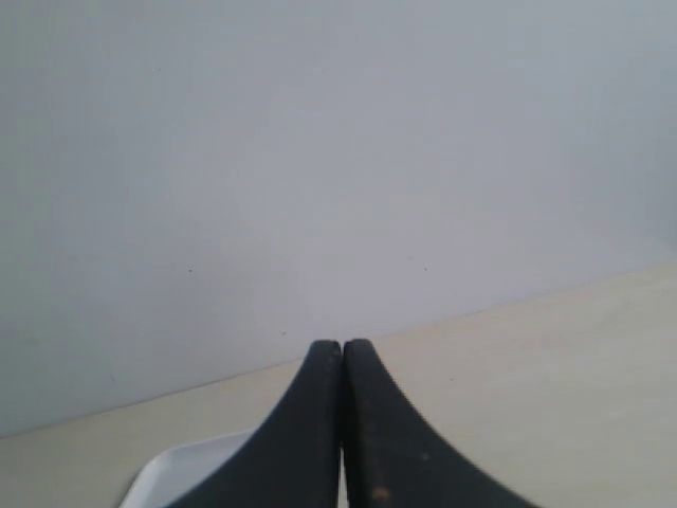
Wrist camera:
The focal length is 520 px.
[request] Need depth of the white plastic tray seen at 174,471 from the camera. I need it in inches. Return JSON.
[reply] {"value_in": 21.6}
